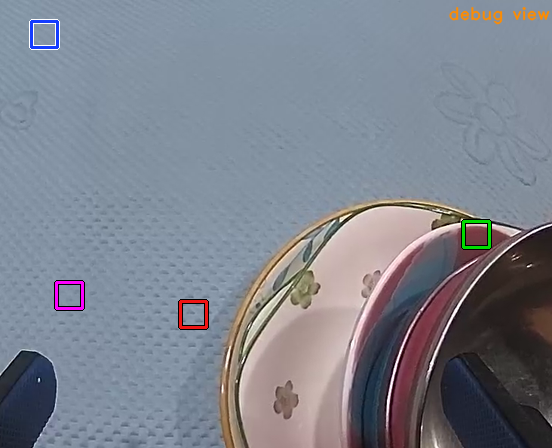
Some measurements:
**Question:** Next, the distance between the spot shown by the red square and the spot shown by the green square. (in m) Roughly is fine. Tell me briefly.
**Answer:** I get 0.14 metres.

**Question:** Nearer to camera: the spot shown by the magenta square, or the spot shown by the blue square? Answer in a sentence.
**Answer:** The closer one is the spot shown by the magenta square.

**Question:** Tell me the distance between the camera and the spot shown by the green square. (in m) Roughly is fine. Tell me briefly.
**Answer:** I'd say 0.14 metres.

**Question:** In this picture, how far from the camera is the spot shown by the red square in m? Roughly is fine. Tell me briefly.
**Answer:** About 0.22 metres.

